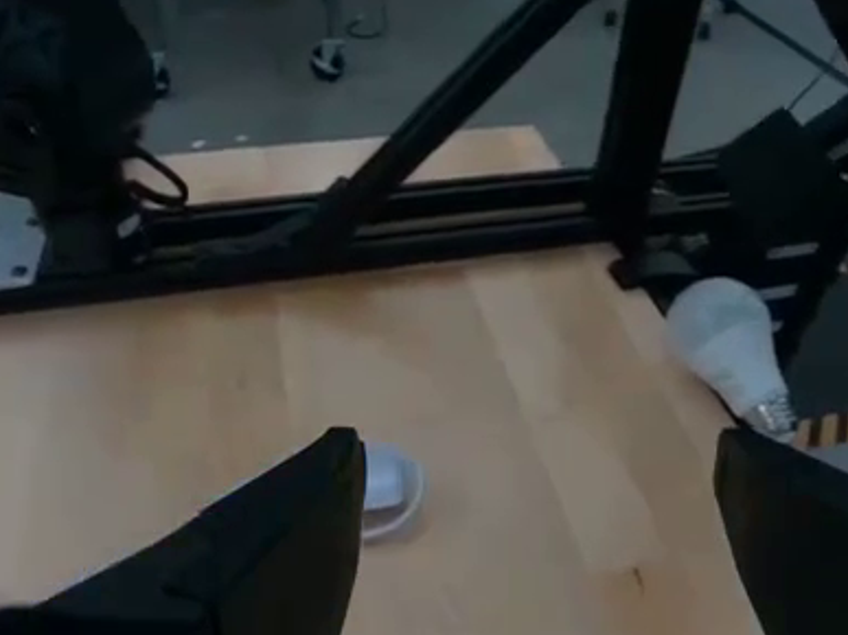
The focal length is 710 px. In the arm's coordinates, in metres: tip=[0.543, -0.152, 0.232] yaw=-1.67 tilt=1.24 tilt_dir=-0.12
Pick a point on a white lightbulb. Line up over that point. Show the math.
White lightbulb: at (728, 340)
Going straight down, the gripper lands: below the picture
Gap right in the picture: about 0.146 m
Gap up in the picture: about 0.242 m
Picture right, in the arm's axes = (cos(yaw), sin(yaw)) = (cos(-1.67), sin(-1.67)) = (-0.099, -0.995)
Picture up, in the arm's axes = (-sin(yaw), cos(yaw)) = (0.995, -0.099)
Move = gap right * picture right + gap up * picture up = 0.146 * (-0.099, -0.995) + 0.242 * (0.995, -0.099) = (0.226, -0.169) m
New position = tip + move = (0.543, -0.152) + (0.226, -0.169) = (0.769, -0.321) m
Length of the move = sqrt(0.226^2 + (-0.169)^2) = 0.282 m
Lined up already (within 0.02 m)? 0.282 >= 0.02, so no
